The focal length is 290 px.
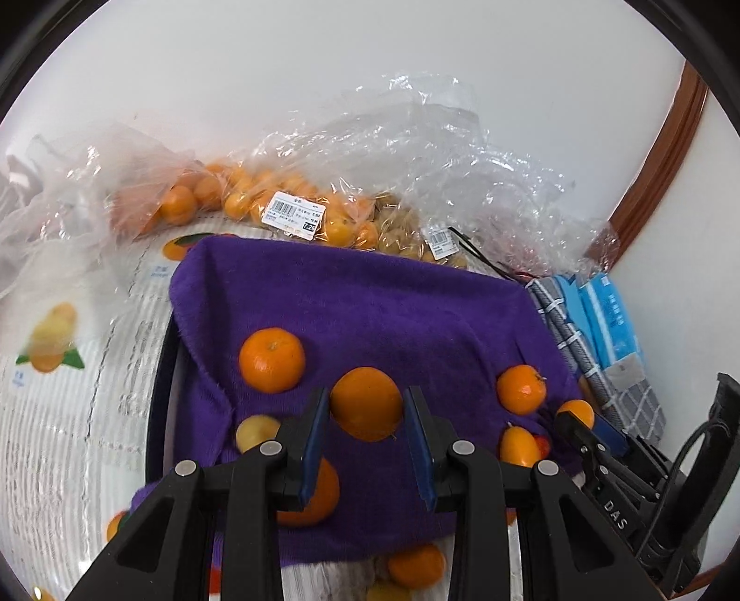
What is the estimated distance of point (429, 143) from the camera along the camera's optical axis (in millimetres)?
307

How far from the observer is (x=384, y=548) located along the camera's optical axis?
3.76 inches

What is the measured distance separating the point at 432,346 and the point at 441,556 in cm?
16.2

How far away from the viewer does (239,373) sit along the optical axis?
0.535 feet

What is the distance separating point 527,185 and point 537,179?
27 millimetres

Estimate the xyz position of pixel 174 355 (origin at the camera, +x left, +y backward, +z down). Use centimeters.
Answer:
(11.3, -13.6, 3.0)

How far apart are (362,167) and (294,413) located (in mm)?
260

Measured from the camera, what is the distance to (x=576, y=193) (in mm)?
404

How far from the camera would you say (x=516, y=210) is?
37.0 centimetres

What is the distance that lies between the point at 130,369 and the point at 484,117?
1.509 feet

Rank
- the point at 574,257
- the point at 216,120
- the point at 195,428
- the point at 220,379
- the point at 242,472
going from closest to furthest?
the point at 242,472 < the point at 195,428 < the point at 220,379 < the point at 216,120 < the point at 574,257

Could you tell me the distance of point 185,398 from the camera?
5.32 inches

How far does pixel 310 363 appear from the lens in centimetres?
18.7

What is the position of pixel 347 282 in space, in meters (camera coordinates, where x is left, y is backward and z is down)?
(0.019, -0.237, -0.015)

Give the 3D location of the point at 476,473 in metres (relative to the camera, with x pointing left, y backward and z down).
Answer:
(-0.028, -0.061, 0.045)

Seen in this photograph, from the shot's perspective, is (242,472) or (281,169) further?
(281,169)

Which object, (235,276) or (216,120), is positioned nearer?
(235,276)

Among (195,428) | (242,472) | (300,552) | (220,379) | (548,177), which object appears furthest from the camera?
(548,177)

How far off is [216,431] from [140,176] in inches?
8.18

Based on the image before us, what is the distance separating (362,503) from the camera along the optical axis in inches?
5.31

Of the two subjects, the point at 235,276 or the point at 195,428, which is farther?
the point at 235,276

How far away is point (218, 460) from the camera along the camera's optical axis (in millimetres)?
120

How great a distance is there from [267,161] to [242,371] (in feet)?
0.745
